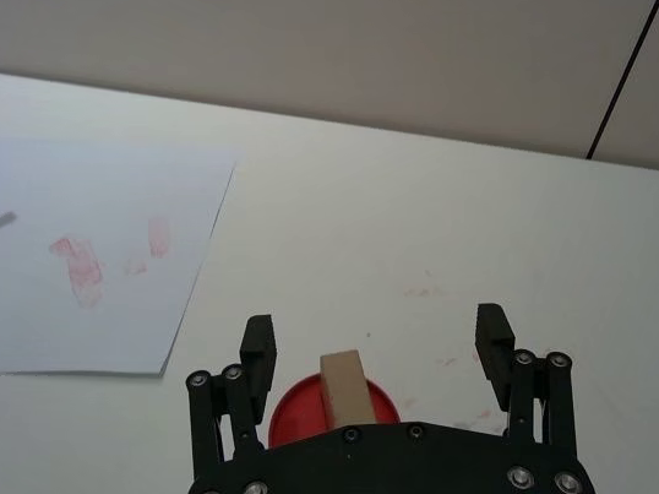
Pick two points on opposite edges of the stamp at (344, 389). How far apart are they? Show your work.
Actual size ~ 2.0 cm
Edge pixels: (324, 395), (367, 384)
Apparent size = sqrt((367 - 324)**2 + (395 - 384)**2) = 44 px
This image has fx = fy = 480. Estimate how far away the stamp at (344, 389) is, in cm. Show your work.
Depth = focal length * actual size / apparent size = 480 * 2.0 / 44 = 21.8 cm
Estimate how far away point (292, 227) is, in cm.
34.1
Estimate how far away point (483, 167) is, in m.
0.409
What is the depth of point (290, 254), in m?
0.323
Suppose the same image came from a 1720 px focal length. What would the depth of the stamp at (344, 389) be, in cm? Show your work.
Depth = focal length * actual size / apparent size = 1720 * 2.0 / 44 = 78.2 cm
